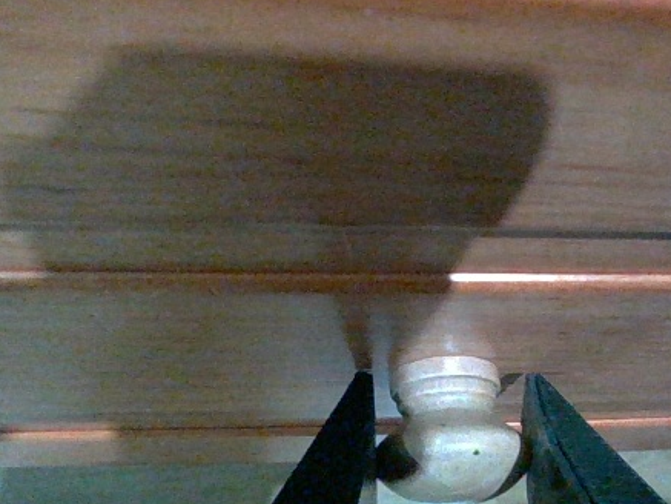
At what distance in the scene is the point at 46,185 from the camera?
62 millimetres

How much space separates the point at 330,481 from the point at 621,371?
0.180 feet

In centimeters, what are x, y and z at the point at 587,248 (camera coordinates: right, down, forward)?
(2.9, 0.0, 6.9)

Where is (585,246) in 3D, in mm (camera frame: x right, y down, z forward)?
(29, -1, 69)

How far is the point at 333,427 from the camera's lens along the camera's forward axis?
7.7 cm

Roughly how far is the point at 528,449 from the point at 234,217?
0.053 metres

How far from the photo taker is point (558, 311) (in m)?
0.080

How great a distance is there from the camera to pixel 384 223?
0.213 feet

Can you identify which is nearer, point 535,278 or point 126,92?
point 126,92

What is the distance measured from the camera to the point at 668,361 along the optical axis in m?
0.095

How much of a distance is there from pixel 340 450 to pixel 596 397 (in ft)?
0.191

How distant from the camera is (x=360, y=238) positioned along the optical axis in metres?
0.068

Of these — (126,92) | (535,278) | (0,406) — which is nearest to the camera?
(126,92)

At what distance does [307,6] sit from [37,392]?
3.38 inches

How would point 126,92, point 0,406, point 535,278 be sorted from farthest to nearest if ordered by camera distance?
point 0,406 → point 535,278 → point 126,92

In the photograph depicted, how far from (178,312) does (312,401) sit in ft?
0.124

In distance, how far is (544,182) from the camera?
0.194 ft

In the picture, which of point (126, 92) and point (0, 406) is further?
point (0, 406)

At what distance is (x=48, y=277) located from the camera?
0.074 m

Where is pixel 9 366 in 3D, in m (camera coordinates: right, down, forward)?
(-0.047, 0.017, 0.093)

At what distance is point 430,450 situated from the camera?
8.3cm

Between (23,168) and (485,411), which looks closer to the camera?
(23,168)
